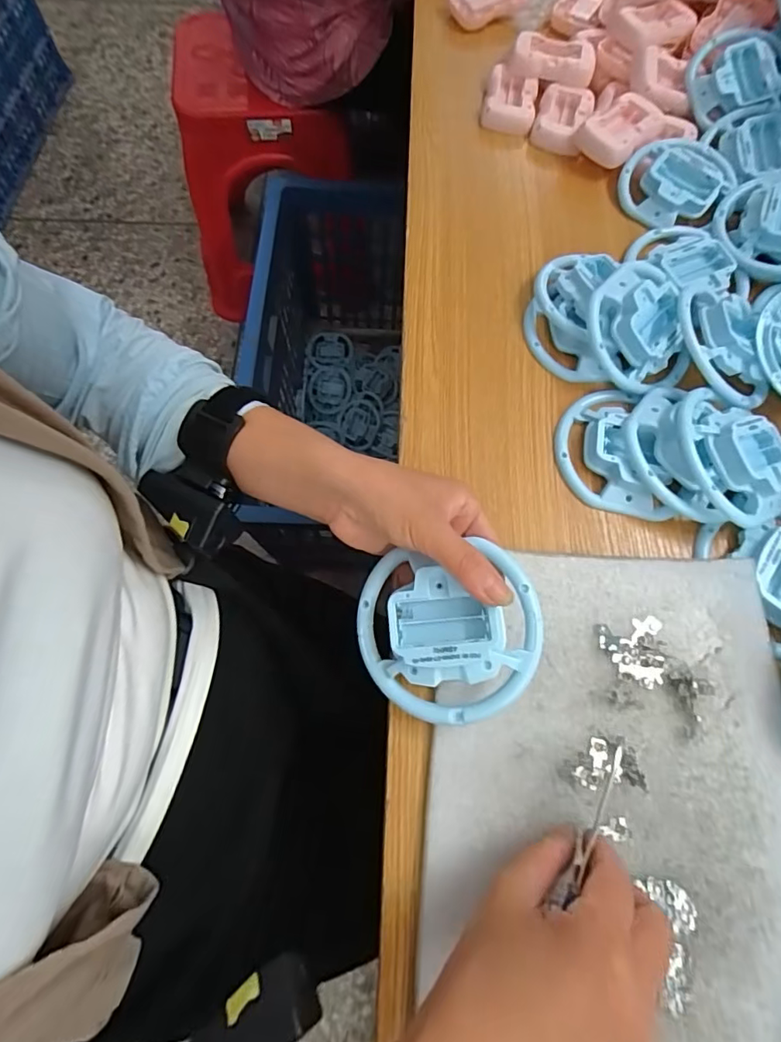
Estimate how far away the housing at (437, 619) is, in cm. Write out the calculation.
Endpoints: (473, 536), (473, 723)
Physical span ≈ 10.7 cm
Apparent span = 723 − 536 = 187 px
Focal length ≈ 520 px
Distance = focal length × physical span / apparent span = 520 × 10.7 / 187 = 29.8 cm
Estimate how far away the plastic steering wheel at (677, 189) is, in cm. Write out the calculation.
Endpoints: (617, 182), (737, 182)
Physical span ≈ 11.3 cm
Apparent span = 737 − 617 = 120 px
Distance = focal length × physical span / apparent span = 520 × 11.3 / 120 = 49.0 cm
